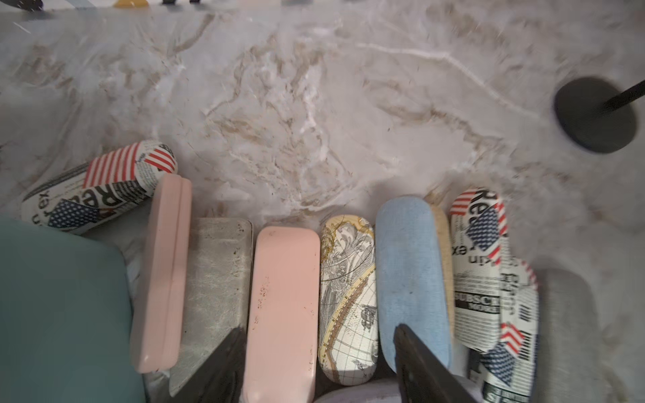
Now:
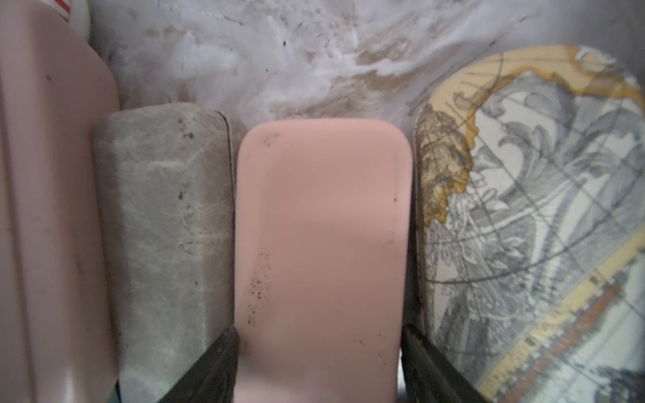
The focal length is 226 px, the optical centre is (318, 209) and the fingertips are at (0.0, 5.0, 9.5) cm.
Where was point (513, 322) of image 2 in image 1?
[342, 291]
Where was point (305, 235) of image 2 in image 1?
[283, 268]
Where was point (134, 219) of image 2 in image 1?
[205, 263]
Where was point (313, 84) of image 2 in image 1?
[283, 210]
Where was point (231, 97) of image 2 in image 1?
[246, 211]
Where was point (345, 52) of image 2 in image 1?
[296, 200]
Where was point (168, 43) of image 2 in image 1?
[215, 185]
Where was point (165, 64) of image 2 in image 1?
[212, 193]
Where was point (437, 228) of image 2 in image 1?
[324, 263]
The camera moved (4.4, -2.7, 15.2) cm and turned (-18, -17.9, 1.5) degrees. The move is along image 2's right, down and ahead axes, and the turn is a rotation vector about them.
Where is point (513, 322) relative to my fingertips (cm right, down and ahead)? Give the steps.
In image 1: (342, 291)
Lens distortion: small
With the camera's turn undone = (342, 291) rotated by (18, 17.9, -1.5) degrees = (416, 218)
Disparity in y = 218 - 322 = -104 px
Pixels from centre = 218 - 209 = 9 px
Depth = (focal length · move down - pixels from centre · move ahead) / disparity = (226 · (-2.7) - 9 · 15.2) / (-104) = (-610.2 - 136.8) / (-104) = -747 / (-104) = 7.2 cm
Right of the camera ≈ 6.2 cm
Down from the camera ≈ 3.4 cm
From the fingertips = (right, down, depth) - fingertips = (6.2, 3.4, 7.2) - (0.0, 5.0, 9.5) = (6.2, -1.6, -2.3) cm
If I closed now, would that point be between the fingertips? no
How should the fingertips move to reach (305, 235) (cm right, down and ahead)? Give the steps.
In image 1: (283, 268)
Lens distortion: small
With the camera's turn undone = (283, 268) rotated by (18, 17.9, -1.5) degrees = (355, 195)
Disparity in x = 355 - 305 = 50 px
Pixels from centre = 355 - 318 = 37 px
Depth = (focal length · move right - pixels from centre · move ahead) / disparity = (226 · 4.4 - 37 · 15.2) / 50 = (994.4 - 562.4) / 50 = 432 / 50 = 8.6 cm
Right of the camera = (x - centre x) · depth / focal length = (305 - 318) · 8.6 / 226 = -0.5 cm
Down from the camera = (y - centre y) · depth / focal length = (235 - 209) · 8.6 / 226 = 1.0 cm
From the fingertips = (right, down, depth) - fingertips = (-0.5, 1.0, 8.6) - (0.0, 5.0, 9.5) = (-0.5, -4.0, -0.9) cm
If I closed now, would that point be between the fingertips? no
